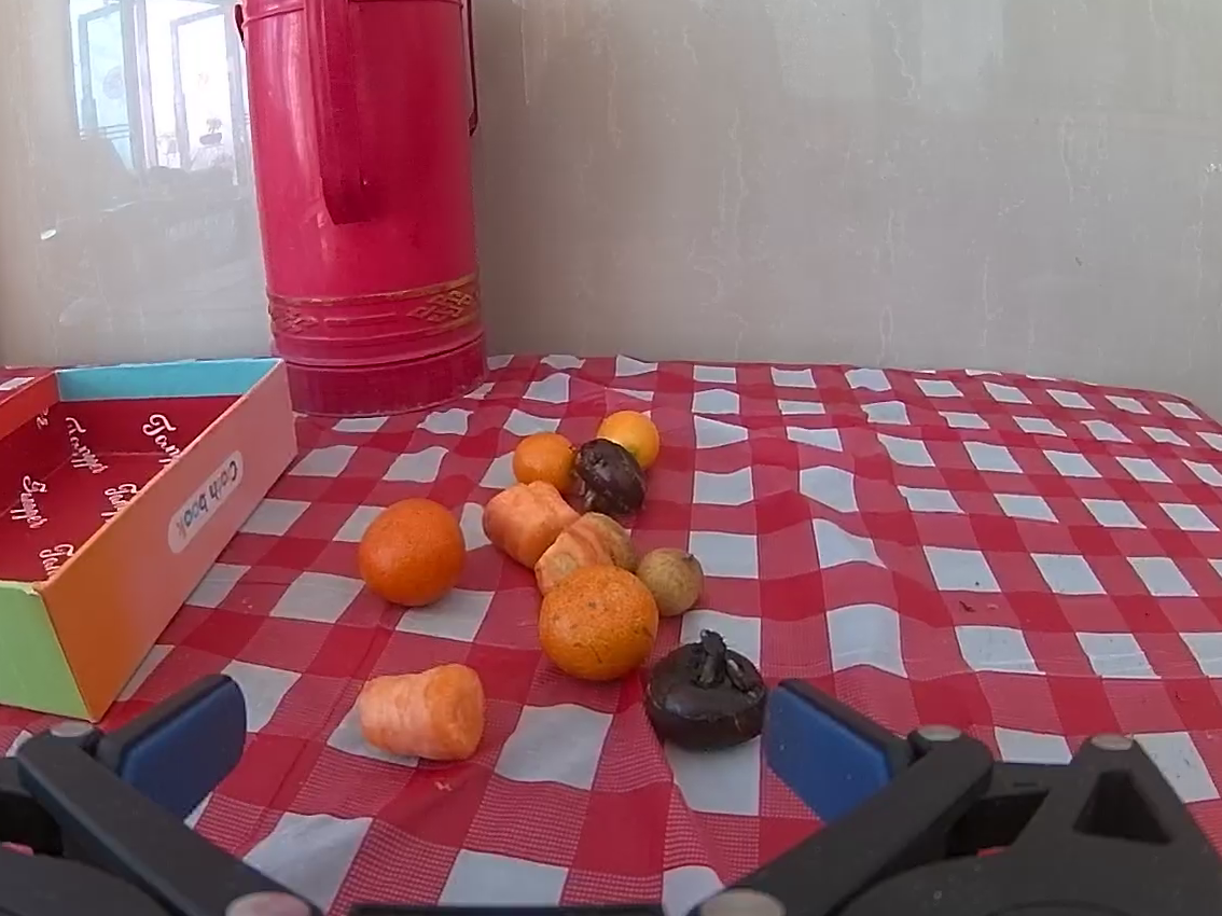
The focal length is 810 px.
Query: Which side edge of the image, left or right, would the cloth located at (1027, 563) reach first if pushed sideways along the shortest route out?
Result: right
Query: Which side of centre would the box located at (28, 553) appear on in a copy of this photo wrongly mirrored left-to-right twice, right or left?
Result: left
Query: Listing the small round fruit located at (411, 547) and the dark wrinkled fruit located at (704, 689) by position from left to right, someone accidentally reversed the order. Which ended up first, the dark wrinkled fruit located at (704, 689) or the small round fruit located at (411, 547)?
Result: the dark wrinkled fruit
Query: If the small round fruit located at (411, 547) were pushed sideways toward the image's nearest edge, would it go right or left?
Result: left
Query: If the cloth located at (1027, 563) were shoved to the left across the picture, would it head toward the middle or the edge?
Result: the middle
